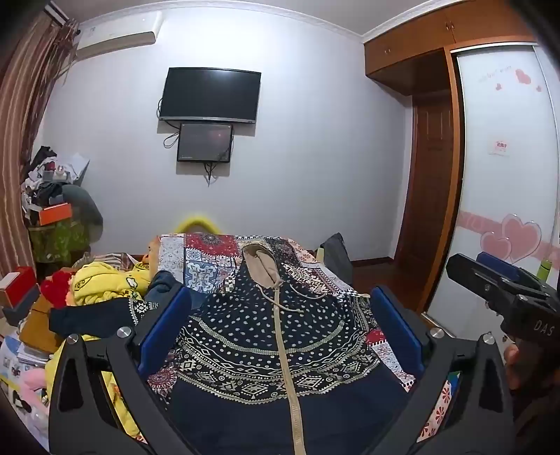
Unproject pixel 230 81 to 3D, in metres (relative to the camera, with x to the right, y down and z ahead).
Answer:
(-0.359, -1.052, 1.284)

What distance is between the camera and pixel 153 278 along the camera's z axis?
2.027 feet

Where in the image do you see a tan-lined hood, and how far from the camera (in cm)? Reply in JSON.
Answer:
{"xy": [261, 268], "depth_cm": 75.7}

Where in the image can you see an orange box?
[56, 214]

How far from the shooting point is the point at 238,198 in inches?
64.08

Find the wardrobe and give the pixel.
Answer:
(508, 175)

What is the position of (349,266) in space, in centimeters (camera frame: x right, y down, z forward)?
(60.3, 35.1, 178.5)

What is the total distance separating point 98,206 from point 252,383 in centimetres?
174.5

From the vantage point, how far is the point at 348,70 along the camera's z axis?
158.1cm

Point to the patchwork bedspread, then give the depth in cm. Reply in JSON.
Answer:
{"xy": [207, 259], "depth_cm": 79.2}

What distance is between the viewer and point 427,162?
5.795ft

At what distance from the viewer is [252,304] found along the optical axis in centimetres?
57.1

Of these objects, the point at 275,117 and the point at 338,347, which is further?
the point at 275,117

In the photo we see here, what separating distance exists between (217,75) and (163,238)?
1.228 m

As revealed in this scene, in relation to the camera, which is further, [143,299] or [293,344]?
[143,299]

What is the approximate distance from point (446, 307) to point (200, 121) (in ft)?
6.978

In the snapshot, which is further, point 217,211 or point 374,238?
point 374,238

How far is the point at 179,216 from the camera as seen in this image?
4.977 ft

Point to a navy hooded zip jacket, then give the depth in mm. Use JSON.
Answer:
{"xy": [266, 336], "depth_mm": 465}

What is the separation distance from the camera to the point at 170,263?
68.9cm

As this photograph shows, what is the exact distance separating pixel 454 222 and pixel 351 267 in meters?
0.981

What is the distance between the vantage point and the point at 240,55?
50.77 inches
